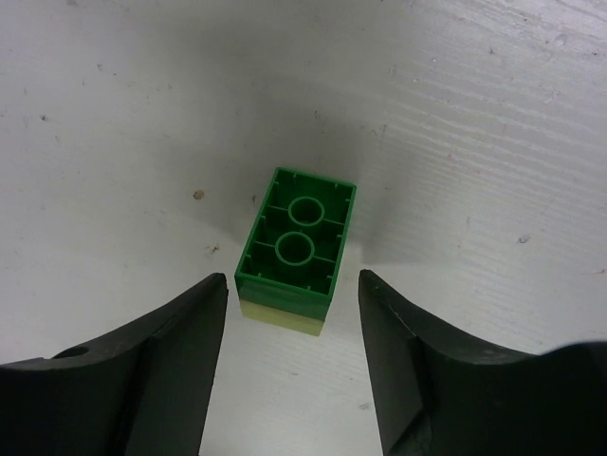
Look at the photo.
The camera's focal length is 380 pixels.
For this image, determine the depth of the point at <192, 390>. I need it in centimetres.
roughly 10.3 cm
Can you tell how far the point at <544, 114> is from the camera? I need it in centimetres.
roughly 11.8 cm
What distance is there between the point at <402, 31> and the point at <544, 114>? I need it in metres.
roughly 0.053 m
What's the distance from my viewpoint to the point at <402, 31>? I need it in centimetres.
roughly 11.4 cm
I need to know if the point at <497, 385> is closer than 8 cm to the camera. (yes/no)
yes
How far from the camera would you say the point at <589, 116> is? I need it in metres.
roughly 0.116 m
